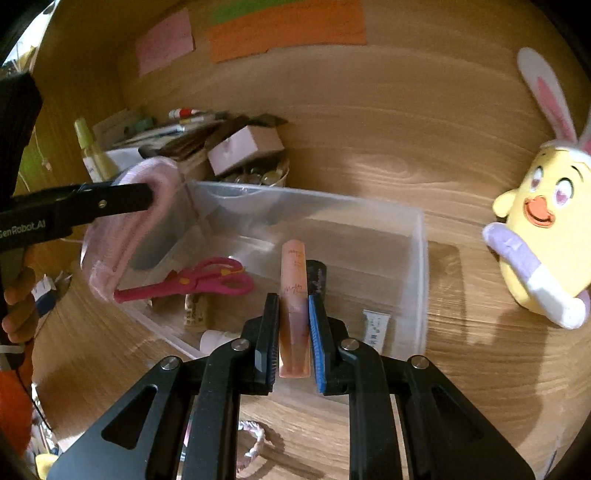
Where along the depth axis is the small white tube located at 376,328, counting from the camera?
(A) 11.9 inches (B) 6.5 inches (C) 22.0 inches
B
Which one is more distant from the lens: point 404,241 or the bin located at 421,266?
(A) the bin located at 421,266 (B) point 404,241
B
What's the range from the camera to the pink box located at 243,147?
(A) 9.5 inches (B) 19.8 inches
A
I want to know how far the peach tube located at 293,291 is from the camera.
(A) 4.8 inches (B) 10.6 inches (C) 50.2 inches (D) 23.0 inches
A
Estimate the distance from the camera to the dark tube located at 316,277.
(A) 11.6 inches (B) 7.4 inches
B
How far is the bin located at 421,266 to the small white tube located at 376,328?
(A) 1.4 inches (B) 2.6 inches
B
So which is further, point 164,247 or point 400,232?
(A) point 164,247 (B) point 400,232
A
What depth does the camera see point 287,95 at?
(A) 5.1 inches (B) 9.6 inches
B
